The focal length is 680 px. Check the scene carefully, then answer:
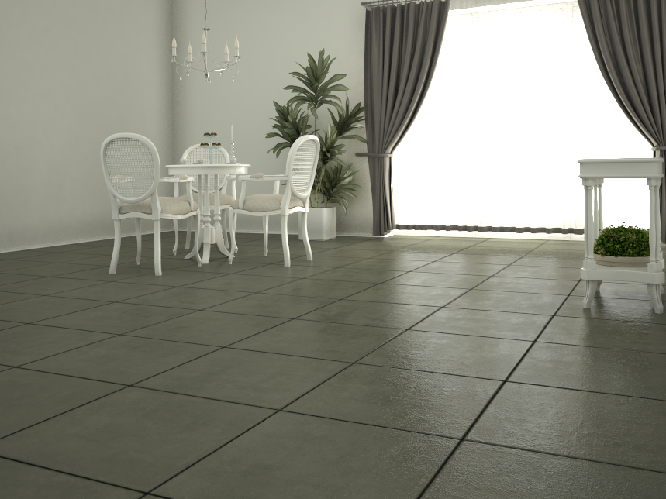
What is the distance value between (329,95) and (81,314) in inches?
168

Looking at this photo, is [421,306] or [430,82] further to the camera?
[430,82]

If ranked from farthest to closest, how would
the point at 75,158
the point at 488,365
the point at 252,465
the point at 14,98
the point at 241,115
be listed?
the point at 241,115
the point at 75,158
the point at 14,98
the point at 488,365
the point at 252,465

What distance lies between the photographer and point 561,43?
6.73 metres

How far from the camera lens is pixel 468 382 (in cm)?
250

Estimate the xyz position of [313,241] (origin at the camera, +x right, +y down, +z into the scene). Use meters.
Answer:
(-0.21, -0.09, 7.49)

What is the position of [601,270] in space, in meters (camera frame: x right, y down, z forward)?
(1.43, 0.11, 3.69)

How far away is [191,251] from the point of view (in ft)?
21.9

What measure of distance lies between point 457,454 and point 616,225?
5.43m

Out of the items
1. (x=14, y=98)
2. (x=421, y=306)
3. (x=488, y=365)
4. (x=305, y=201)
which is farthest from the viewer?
(x=14, y=98)

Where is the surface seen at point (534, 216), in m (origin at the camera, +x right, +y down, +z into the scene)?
(2.06, -0.34, 7.01)

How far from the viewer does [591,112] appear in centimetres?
668

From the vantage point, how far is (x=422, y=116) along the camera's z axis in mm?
7450

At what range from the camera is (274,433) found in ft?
6.71

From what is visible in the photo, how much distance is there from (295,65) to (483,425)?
6694 millimetres

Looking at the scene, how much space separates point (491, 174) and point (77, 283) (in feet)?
14.3

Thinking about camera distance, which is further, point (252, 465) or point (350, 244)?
point (350, 244)

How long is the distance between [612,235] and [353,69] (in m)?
4.61

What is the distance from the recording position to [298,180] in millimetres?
5582

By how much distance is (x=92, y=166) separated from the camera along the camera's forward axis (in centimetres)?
778

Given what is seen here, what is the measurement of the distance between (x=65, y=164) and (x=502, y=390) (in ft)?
20.6

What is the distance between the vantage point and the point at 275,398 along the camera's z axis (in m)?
2.35
